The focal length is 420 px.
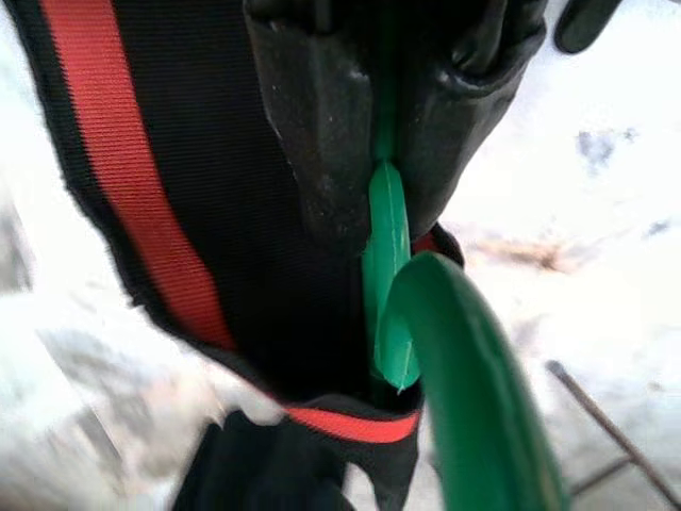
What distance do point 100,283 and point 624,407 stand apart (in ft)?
4.091

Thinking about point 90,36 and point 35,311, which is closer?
point 90,36

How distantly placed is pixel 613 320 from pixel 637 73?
49.8cm

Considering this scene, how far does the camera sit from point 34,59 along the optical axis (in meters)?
0.082

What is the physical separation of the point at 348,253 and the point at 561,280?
92.0 cm

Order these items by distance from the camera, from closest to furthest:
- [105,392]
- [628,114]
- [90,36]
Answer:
[90,36], [628,114], [105,392]

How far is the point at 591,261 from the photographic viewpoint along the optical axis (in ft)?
2.826

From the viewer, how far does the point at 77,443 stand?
113.8 cm

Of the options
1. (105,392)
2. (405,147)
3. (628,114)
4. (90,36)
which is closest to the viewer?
(405,147)

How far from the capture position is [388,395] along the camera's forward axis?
9.2cm

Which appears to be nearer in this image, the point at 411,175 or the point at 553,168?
the point at 411,175

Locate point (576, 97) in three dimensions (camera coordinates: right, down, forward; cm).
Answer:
(41.2, -28.3, 73.5)

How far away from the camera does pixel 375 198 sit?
0.066 metres

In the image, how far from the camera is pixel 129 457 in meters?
1.149

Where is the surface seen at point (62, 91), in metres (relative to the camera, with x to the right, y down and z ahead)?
(-0.056, -0.034, 0.085)

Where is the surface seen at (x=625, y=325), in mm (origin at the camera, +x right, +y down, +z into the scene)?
(620, 144, 913)

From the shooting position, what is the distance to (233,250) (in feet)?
0.314

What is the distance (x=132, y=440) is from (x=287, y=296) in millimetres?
1252

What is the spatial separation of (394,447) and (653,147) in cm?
90.2

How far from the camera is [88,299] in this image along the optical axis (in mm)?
955

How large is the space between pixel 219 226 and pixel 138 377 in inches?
43.04

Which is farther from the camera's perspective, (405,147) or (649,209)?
(649,209)

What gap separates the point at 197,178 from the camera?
0.303ft
